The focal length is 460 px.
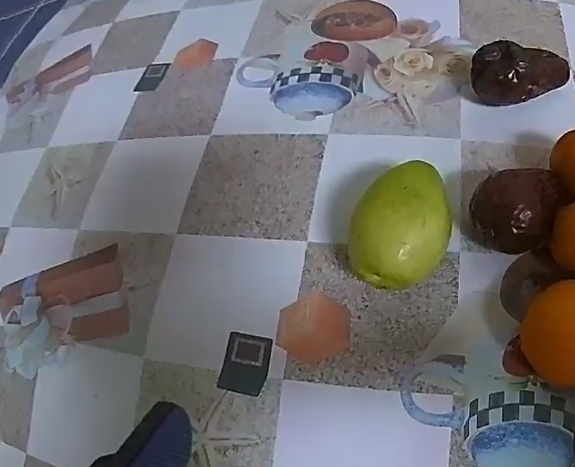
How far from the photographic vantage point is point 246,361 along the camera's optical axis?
0.18m

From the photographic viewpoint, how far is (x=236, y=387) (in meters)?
0.18

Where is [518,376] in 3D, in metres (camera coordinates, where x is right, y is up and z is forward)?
(0.086, -0.054, 0.153)

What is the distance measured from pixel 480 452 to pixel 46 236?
24.9 cm

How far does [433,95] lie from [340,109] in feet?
0.16

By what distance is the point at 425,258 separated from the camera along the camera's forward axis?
0.523 ft

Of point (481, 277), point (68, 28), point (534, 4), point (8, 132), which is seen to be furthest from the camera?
point (68, 28)

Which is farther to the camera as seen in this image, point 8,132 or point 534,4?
point 8,132

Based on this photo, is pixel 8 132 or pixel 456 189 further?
pixel 8 132

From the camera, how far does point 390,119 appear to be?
0.23 metres

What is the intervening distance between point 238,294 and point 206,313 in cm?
1.7

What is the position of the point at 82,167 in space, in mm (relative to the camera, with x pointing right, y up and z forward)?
(-129, 42, 265)

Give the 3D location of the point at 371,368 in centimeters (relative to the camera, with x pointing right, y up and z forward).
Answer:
(3.1, -5.2, 16.9)

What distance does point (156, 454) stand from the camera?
0.09 meters

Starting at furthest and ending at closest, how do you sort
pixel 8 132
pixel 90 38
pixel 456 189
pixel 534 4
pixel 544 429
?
1. pixel 90 38
2. pixel 8 132
3. pixel 534 4
4. pixel 456 189
5. pixel 544 429

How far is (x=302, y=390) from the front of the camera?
0.17m

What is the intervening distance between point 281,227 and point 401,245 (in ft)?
0.22

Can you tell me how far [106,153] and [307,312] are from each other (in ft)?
0.54

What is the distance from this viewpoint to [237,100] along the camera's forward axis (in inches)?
10.09

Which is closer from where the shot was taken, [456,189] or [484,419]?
[484,419]

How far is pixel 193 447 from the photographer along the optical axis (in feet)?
0.56

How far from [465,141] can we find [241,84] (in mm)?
133

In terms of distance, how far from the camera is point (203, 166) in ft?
0.78
